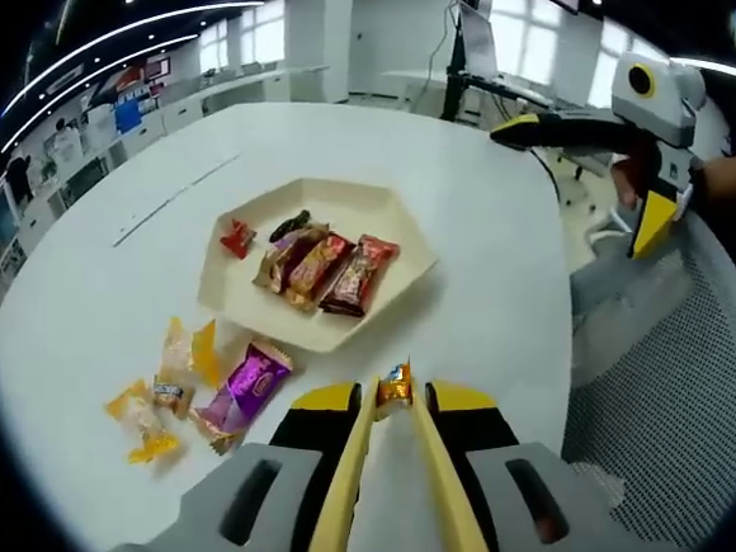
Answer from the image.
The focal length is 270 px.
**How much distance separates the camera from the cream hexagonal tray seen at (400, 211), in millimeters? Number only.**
266

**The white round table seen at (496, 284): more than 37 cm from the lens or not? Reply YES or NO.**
NO

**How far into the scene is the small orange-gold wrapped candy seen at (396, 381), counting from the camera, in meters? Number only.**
0.122

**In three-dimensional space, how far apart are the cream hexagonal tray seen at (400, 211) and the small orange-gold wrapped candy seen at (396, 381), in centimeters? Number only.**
18.6

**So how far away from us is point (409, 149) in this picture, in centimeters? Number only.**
45.2

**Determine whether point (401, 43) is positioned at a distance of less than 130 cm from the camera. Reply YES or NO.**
NO

